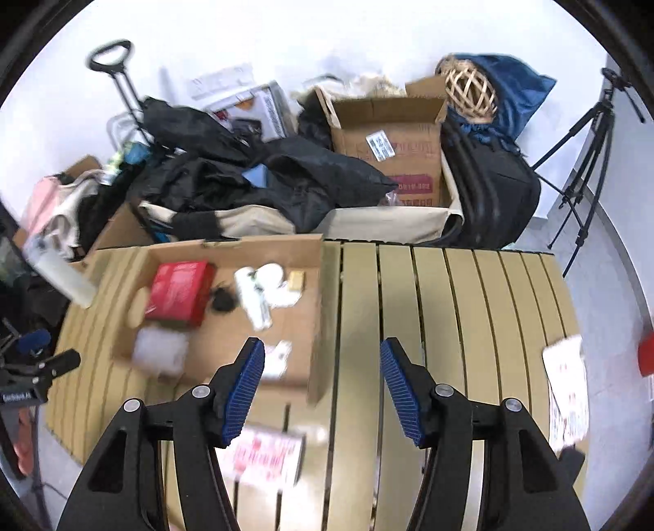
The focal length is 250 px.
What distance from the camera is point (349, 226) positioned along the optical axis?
0.443 metres

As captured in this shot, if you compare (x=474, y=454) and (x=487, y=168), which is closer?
(x=474, y=454)

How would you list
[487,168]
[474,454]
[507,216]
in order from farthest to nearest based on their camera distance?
1. [507,216]
2. [487,168]
3. [474,454]

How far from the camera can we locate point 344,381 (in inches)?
11.84

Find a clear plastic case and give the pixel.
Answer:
(162, 351)

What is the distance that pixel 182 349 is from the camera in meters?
0.312

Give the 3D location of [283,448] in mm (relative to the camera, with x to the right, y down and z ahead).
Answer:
(-47, 202, 244)

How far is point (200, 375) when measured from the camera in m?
0.312

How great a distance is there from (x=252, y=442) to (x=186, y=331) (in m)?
0.185

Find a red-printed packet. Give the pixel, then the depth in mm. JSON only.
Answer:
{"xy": [262, 458], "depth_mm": 236}

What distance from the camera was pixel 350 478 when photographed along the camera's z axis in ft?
0.759

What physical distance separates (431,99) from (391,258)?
0.292 meters

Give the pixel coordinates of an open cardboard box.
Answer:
(317,311)

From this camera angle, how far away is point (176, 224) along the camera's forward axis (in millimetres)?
514

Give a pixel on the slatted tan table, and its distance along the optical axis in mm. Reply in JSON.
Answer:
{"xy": [470, 306], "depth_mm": 335}

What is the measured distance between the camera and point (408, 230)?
1.444ft

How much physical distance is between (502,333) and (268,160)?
1.515ft

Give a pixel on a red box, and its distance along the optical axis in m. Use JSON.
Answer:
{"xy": [180, 292], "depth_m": 0.346}

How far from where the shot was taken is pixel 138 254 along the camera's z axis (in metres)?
0.462

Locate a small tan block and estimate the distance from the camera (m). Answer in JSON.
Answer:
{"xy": [296, 280], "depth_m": 0.372}

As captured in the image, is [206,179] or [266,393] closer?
[266,393]

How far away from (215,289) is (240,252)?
0.068m

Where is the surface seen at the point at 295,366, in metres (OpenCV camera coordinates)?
(-0.036, 0.116, 0.312)
